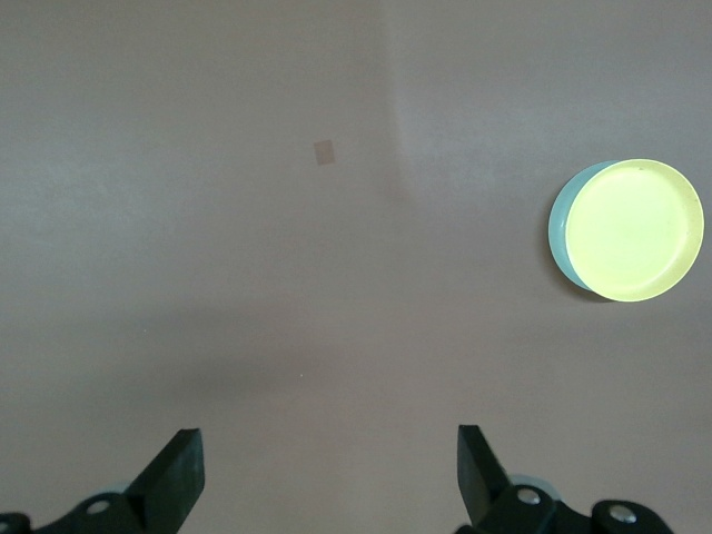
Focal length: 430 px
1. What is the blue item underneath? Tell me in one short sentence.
The blue item is underneath the yellow-green round dish.
2. Quick one: depth of the yellow plate @ (635, 228)? Roughly is fine.
57 cm.
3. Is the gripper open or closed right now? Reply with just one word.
Open
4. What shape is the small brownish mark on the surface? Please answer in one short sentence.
The small brownish mark is roughly square.
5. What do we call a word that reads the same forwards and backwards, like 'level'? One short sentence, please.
A word that reads the same both ways is called a palindrome.
